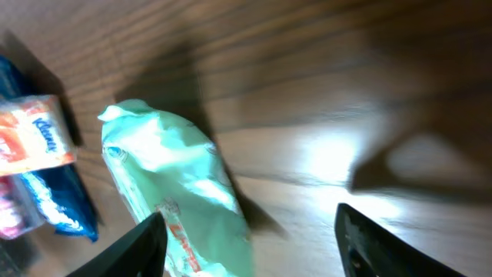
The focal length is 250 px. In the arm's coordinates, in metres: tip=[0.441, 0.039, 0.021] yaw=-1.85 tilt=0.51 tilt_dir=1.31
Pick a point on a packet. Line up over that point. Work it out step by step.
Packet: pixel (163, 160)
Spot straight below the gripper: (277, 184)
Gap right in the picture ≈ -0.050 m
Gap up in the picture ≈ 0.011 m
Picture right, in the arm's axes = (cos(yaw), sin(yaw)) = (cos(-1.85), sin(-1.85)) = (-0.276, -0.961)
Picture up, in the arm's axes = (-sin(yaw), cos(yaw)) = (0.961, -0.276)
Move = gap right × picture right + gap up × picture up = -0.050 × (-0.276, -0.961) + 0.011 × (0.961, -0.276) = (0.024, 0.045) m
New position = tip + move = (0.441, 0.039) + (0.024, 0.045) = (0.465, 0.084) m
Length of the move = √(0.024² + 0.045²) = 0.051 m
Lined up already (within 0.02 m)? 0.051 ≥ 0.02, so no
